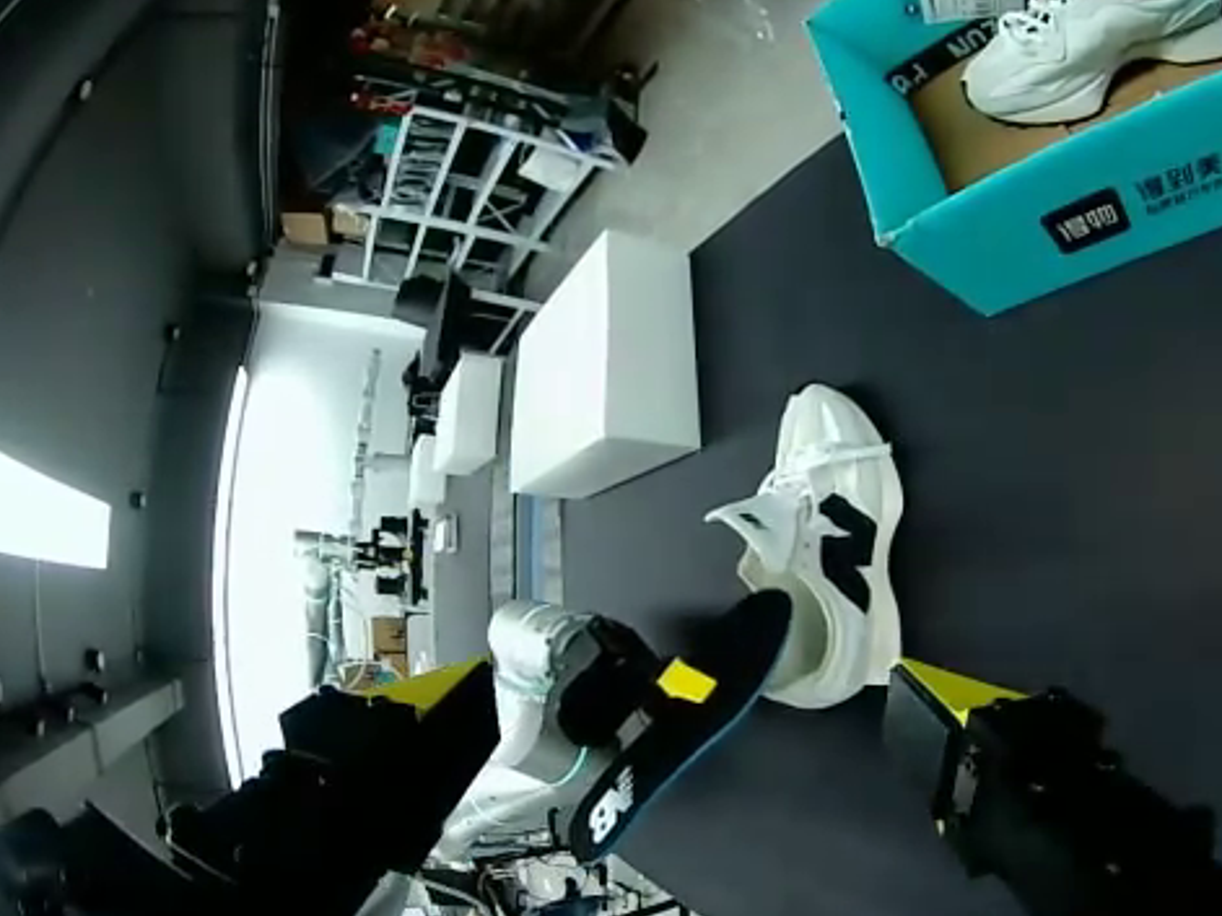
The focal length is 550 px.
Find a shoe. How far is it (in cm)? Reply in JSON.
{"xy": [818, 525], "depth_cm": 42.5}
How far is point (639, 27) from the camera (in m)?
3.155
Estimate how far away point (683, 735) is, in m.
0.354
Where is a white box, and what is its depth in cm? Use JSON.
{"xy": [605, 361], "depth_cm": 64.2}
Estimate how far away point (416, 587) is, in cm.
344.4
